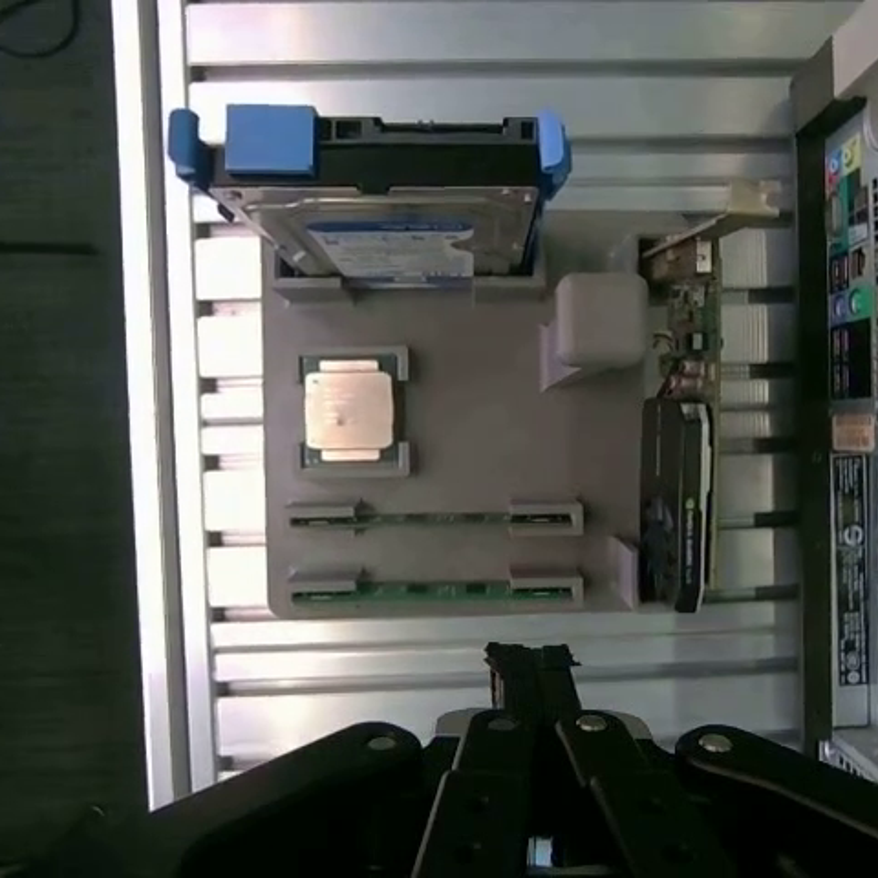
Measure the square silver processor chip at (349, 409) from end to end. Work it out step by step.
Real size ≈ 5.0 cm
Edges: (349, 361), (349, 461)
Size in the image = 461 - 361 = 100 px
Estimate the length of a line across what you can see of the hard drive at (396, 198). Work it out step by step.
Real size ≈ 10.6 cm
Edges: (205, 193), (543, 203)
Size in the image = sqrt((543 - 205)^2 + (203 - 193)^2) = 338 px
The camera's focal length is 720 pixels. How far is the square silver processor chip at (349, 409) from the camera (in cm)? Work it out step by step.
Distance from the camera = focal length * real size / size in the image = 720 * 5.0 / 100 = 36.0 cm
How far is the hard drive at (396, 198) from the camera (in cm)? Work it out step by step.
Distance from the camera = focal length * real size / size in the image = 720 * 10.6 / 338 = 22.6 cm
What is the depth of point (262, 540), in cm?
37.7
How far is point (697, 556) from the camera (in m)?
0.30
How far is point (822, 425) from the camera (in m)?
0.37
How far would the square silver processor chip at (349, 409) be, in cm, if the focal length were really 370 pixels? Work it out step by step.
Distance from the camera = focal length * real size / size in the image = 370 * 5.0 / 100 = 18.5 cm
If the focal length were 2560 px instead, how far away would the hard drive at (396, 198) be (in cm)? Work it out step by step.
Distance from the camera = focal length * real size / size in the image = 2560 * 10.6 / 338 = 80.3 cm
